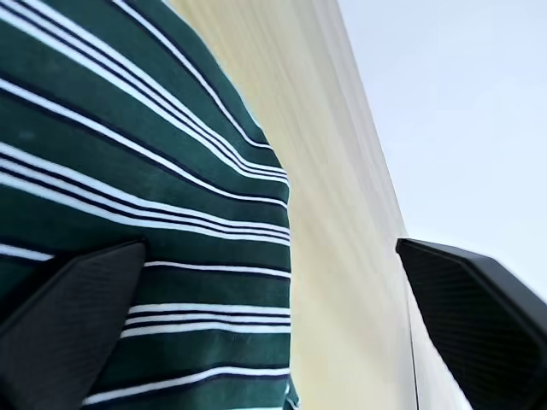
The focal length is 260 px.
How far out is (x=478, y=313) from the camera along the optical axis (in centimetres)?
5.8

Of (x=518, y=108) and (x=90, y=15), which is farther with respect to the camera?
(x=518, y=108)

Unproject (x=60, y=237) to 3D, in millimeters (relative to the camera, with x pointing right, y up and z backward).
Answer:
(-58, -4, -70)

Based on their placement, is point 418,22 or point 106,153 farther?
point 418,22

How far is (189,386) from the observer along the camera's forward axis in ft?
0.293

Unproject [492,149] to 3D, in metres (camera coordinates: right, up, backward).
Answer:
(0.478, 0.156, -0.565)

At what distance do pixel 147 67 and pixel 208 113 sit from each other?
31 millimetres

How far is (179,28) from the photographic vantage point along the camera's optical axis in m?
0.104

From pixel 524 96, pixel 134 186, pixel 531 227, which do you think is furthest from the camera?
pixel 531 227

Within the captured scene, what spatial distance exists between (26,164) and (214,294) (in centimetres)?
7.2

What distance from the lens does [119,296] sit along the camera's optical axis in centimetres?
7.5

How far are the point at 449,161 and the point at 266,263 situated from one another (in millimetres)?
663

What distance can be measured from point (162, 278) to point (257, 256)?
0.157 feet

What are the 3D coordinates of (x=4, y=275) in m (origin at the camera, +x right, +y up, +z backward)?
(-0.063, -0.013, -0.060)

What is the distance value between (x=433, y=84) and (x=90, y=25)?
2.108ft

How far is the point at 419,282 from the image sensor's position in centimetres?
8.1

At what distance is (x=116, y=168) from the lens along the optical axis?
82 millimetres

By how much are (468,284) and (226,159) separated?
10.6cm

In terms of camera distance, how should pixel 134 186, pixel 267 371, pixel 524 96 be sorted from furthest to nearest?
pixel 524 96 → pixel 267 371 → pixel 134 186

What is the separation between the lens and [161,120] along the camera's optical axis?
9.6 cm

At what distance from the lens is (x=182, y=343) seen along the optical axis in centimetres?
9.2

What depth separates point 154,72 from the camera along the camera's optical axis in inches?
3.70
